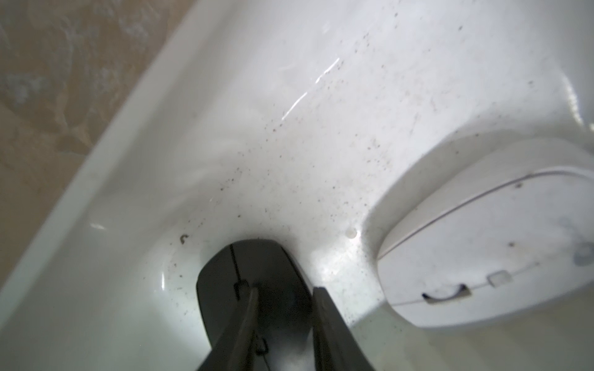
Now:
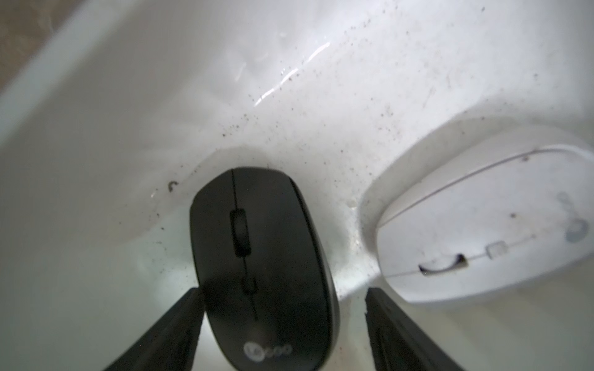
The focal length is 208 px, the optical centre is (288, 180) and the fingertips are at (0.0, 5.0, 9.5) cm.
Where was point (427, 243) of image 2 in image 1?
[427, 274]
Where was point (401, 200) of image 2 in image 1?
[398, 230]
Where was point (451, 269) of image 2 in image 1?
[455, 297]
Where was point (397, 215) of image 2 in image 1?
[394, 247]
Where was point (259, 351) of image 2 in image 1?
out of view
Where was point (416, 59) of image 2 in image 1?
[396, 90]
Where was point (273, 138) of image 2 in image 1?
[267, 184]
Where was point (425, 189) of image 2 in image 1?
[419, 221]
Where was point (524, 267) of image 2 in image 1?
[532, 293]
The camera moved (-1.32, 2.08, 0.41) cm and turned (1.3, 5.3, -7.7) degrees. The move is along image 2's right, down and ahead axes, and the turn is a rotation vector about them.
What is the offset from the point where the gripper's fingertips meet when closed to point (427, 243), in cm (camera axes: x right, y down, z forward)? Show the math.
Same point in image 1: (427, 274)
Lens distortion: small
Without the rotation = (427, 274) rotated by (-1.3, -5.3, 7.7) degrees = (389, 291)
Shift in y = 291 − 243 = 48 px
Pixels from centre = 291 − 180 = 111 px
Depth = (focal length × move down − pixels from centre × move ahead) / shift = (208 × 2.08 − 111 × 0.41) / 48 = (432.64 − 45.51) / 48 = 387.13 / 48 = 8.1 cm
Right of the camera ≈ 5.5 cm
Down from the camera ≈ 2.3 cm
From the fingertips = (right, down, depth) − fingertips = (5.5, 2.3, 8.1) − (0.0, 5.0, 9.5) = (5.5, -2.7, -1.4) cm
Between the fingers? no
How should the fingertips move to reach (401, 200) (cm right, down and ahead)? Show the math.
Same point in image 1: (398, 230)
Lens distortion: small
Without the rotation = (398, 230) rotated by (-1.3, -5.3, 7.7) degrees = (368, 245)
Shift in y = 245 − 200 = 45 px
Pixels from centre = 245 − 180 = 65 px
Depth = (focal length × move down − pixels from centre × move ahead) / shift = (208 × 2.08 − 65 × 0.41) / 45 = (432.64 − 26.65) / 45 = 405.99 / 45 = 9.0 cm
Right of the camera = (x − centre x) × depth / focal length = (401 − 288) × 9.0 / 208 = 4.9 cm
Down from the camera = (y − centre y) × depth / focal length = (200 − 180) × 9.0 / 208 = 0.9 cm
From the fingertips = (right, down, depth) − fingertips = (4.9, 0.9, 9.0) − (0.0, 5.0, 9.5) = (4.9, -4.1, -0.5) cm
Between the fingers? no
